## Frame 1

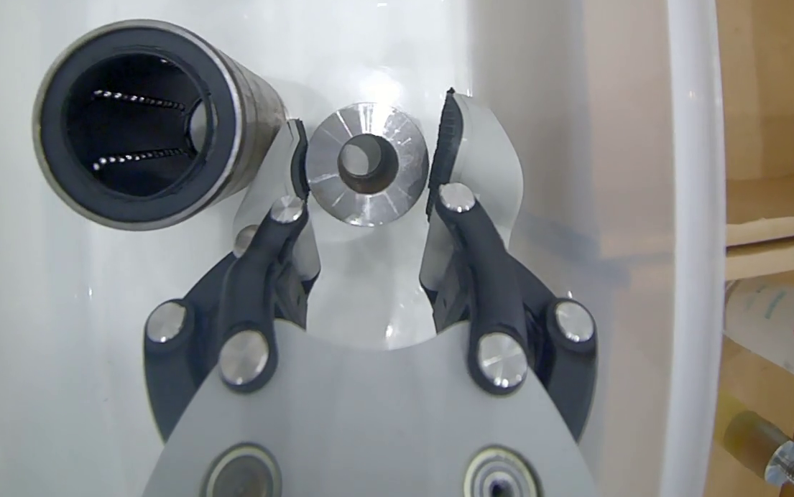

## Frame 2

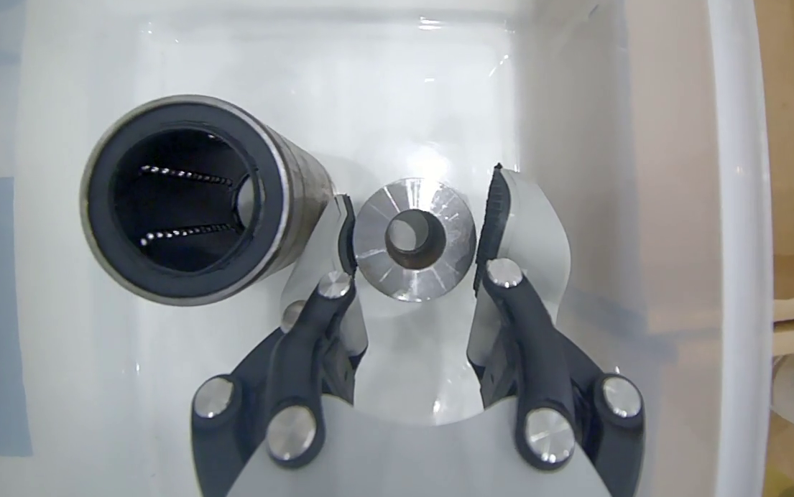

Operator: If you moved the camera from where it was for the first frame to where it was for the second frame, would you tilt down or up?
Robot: up
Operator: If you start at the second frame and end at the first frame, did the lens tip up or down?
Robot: down
